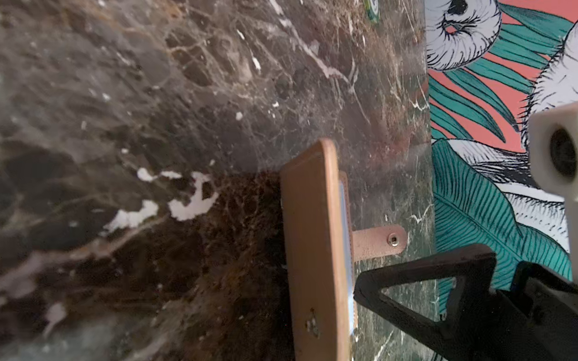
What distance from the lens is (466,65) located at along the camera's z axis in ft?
2.041

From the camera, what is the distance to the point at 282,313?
5.97 inches

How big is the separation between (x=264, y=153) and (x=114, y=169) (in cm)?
6.8

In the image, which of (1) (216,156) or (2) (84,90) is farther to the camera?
(1) (216,156)

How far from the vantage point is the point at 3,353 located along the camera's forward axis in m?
0.075

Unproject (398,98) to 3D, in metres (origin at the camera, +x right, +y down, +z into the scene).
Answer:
(0.138, -0.095, 0.384)

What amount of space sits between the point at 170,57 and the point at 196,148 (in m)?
0.029

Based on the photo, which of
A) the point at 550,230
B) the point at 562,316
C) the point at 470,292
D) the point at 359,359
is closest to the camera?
the point at 562,316

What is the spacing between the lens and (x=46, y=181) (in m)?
0.085

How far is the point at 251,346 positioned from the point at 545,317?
0.123m

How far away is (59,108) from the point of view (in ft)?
0.294

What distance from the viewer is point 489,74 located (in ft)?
1.961

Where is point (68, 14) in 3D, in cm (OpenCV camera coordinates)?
(-5.5, -3.9, 9.4)

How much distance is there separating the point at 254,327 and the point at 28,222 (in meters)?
0.085

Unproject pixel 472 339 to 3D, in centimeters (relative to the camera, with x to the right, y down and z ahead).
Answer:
(10.5, 8.5, 15.9)

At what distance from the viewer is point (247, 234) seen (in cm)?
13.8

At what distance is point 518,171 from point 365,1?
18.81 inches

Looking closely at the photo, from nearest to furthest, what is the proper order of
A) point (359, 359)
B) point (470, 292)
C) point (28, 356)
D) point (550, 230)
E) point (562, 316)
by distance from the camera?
point (28, 356)
point (562, 316)
point (470, 292)
point (359, 359)
point (550, 230)

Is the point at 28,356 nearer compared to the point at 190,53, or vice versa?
the point at 28,356

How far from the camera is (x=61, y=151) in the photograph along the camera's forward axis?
0.089 metres

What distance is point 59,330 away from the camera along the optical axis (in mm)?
83

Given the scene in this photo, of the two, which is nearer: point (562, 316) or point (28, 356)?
point (28, 356)
